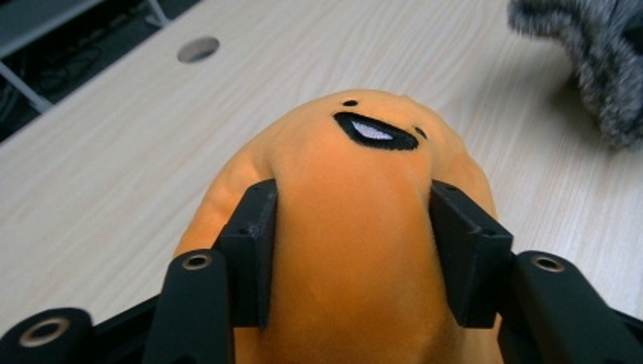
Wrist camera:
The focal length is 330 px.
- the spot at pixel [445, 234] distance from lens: 86 mm
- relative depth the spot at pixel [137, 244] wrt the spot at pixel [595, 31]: 58 mm
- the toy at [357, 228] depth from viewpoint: 88 mm
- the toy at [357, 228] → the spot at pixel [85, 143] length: 324 mm
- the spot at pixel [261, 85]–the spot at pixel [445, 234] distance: 265 mm
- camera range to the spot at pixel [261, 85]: 312 mm
